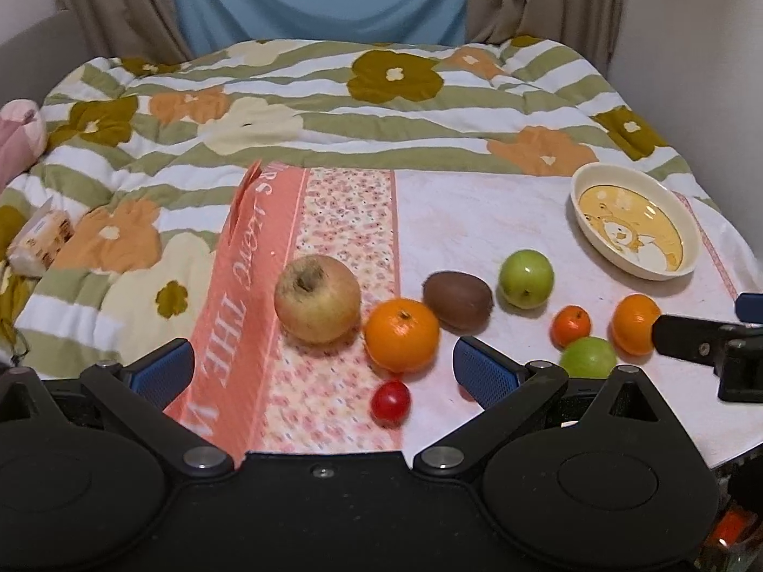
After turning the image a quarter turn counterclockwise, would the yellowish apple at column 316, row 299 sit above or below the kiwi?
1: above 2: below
2
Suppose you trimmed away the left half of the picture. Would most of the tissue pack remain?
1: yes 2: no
2
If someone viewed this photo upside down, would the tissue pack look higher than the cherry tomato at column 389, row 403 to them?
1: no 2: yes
1
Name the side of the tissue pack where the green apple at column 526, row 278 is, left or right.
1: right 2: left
1
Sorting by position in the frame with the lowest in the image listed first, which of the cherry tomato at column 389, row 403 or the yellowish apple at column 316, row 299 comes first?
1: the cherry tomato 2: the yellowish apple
1
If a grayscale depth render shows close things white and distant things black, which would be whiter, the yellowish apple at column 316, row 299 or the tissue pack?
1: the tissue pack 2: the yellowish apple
2
